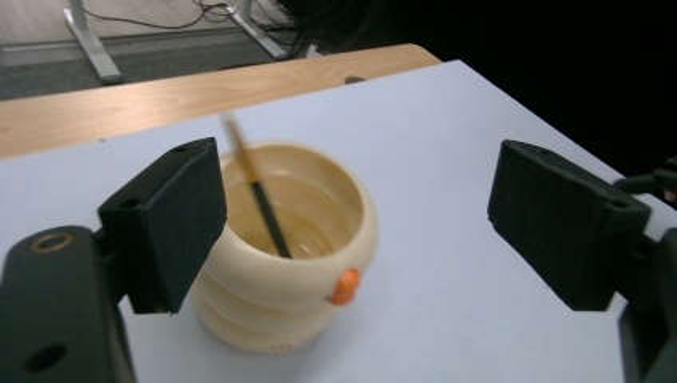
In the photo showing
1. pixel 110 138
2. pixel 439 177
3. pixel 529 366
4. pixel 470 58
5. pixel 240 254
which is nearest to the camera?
pixel 240 254

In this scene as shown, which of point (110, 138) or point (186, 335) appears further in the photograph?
point (110, 138)

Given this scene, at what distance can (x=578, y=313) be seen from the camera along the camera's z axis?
321mm

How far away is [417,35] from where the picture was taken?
5.276ft

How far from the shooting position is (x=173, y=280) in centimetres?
7.6

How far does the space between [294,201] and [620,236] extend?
0.19 metres

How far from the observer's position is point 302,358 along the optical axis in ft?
0.73

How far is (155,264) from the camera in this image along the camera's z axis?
0.07 meters

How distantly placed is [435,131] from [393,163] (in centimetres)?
10.9

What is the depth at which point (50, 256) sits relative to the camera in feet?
0.20

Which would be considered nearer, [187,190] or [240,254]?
[187,190]

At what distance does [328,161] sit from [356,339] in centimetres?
12.8

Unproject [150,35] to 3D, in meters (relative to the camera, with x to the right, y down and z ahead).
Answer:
(-0.892, -0.741, 1.633)

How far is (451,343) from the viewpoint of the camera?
0.26m

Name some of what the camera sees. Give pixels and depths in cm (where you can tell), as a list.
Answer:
- pot (296, 294): 15.7 cm
- stick (261, 192)

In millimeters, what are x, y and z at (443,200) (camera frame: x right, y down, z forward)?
(111, 9, 370)

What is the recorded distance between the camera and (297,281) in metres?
0.15
